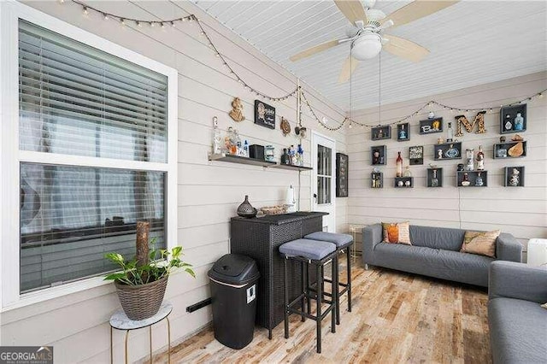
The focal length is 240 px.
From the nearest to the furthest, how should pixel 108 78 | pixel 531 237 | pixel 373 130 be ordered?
pixel 108 78 → pixel 531 237 → pixel 373 130

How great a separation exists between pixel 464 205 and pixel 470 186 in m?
0.31

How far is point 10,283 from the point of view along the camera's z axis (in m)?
1.25

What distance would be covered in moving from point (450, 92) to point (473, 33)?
1.62m

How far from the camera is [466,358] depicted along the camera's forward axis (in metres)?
1.87

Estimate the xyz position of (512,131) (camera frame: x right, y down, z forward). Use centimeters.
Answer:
(339, -72, 345)

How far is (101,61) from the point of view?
1609mm

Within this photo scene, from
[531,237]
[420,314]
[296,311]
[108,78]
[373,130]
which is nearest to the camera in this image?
[108,78]

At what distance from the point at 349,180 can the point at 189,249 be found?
12.1ft

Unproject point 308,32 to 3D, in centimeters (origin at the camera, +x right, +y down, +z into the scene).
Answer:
(37, -156, 253)

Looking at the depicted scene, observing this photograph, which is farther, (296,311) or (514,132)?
(514,132)

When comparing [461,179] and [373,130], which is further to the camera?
[373,130]

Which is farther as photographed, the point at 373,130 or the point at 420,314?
the point at 373,130

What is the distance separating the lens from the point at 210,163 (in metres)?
2.27

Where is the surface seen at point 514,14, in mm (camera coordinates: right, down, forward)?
(2227, -1546, 2250)

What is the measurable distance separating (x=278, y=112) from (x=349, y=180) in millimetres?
2471

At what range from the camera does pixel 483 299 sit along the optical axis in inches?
113

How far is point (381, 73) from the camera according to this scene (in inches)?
135

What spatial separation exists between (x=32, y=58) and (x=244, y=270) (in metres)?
1.90

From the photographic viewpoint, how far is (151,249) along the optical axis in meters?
1.88

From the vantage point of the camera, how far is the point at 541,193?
3.33 meters

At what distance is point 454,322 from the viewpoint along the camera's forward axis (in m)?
2.37

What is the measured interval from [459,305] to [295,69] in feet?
11.4
